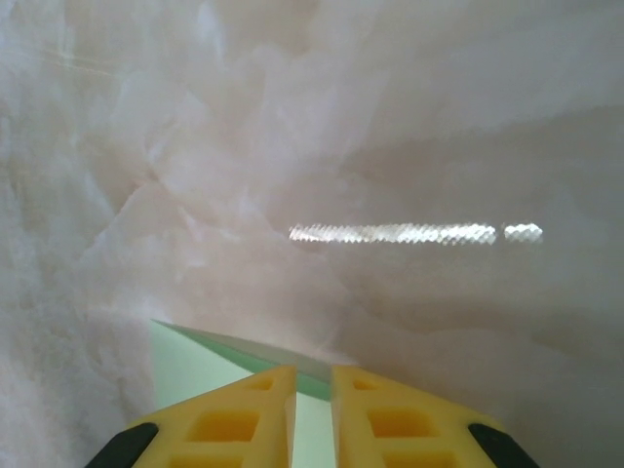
Question: Check which of the paper located at [196, 362] and the surface at [597, 428] is farther from the camera.
Answer: The paper located at [196, 362]

Question: Depth of the surface at [142, 253] from the viewer? (in mm)
Answer: 145 millimetres

Question: Which lies at a shorter distance from the camera: the surface at [87, 154] or the surface at [306, 298]?
Answer: The surface at [306, 298]

Question: Between the surface at [96, 440] and the surface at [247, 220], which is at greater depth?
Answer: The surface at [96, 440]

Question: What distance is the surface at [332, 329] from the camera at? (in mm)
Answer: 103 millimetres

